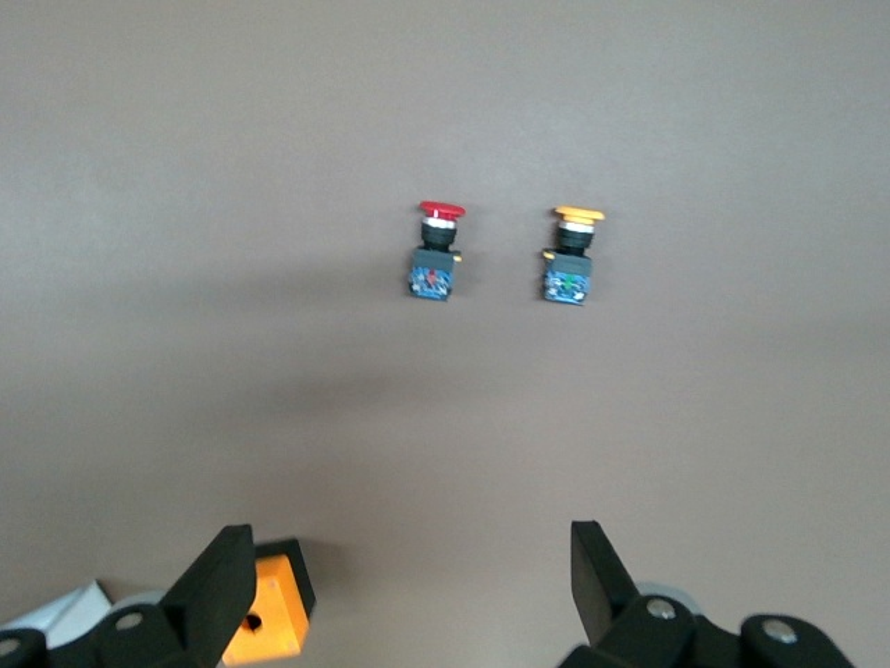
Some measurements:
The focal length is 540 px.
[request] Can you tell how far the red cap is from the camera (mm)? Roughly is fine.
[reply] about 425 mm
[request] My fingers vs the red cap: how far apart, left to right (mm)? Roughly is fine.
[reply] right 5 mm
